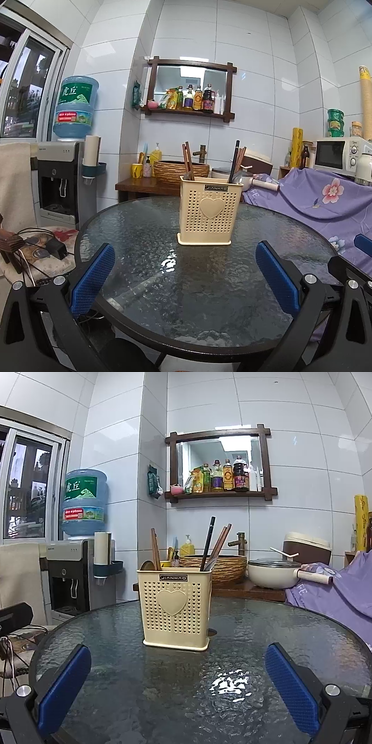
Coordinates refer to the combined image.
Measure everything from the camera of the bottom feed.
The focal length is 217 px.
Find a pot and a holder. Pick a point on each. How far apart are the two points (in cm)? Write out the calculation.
Pot: at (270, 571), depth ≈ 93.3 cm
Holder: at (176, 610), depth ≈ 40.6 cm
Difference in the image plane ≈ 43.8 cm
Depth difference = 93.3 − 40.6 = 52.7 cm
Total distance = √(difference in the image plane² + depth difference²) = √(43.8² + 52.7²) = 68.5 cm
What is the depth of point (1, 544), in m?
0.853
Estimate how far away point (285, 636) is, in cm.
45.3
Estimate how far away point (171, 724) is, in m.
0.217
